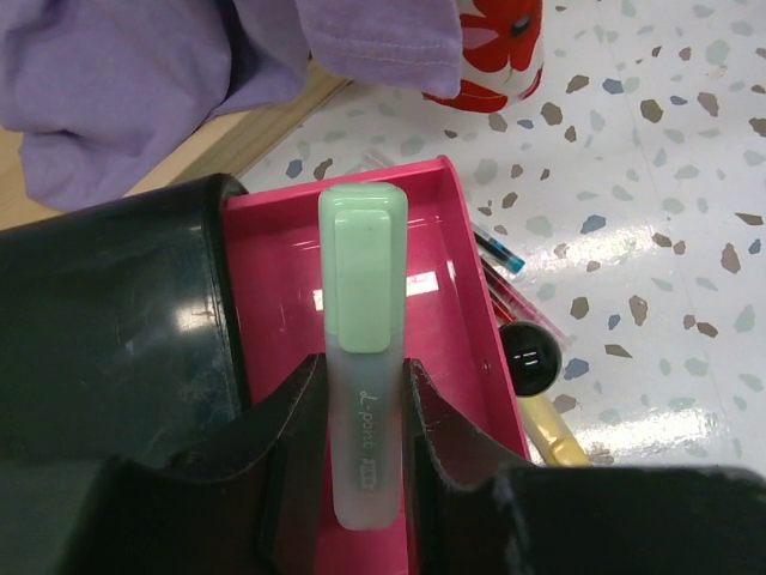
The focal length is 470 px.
Set the gripper width for the green-capped highlighter: how wide is it? I need it in millimeters. Answer: ~22 mm.
Distance between the green-capped highlighter at [363, 216] and the pink tray at [269, 227] please
I need it in millimeters. Answer: ~94 mm.
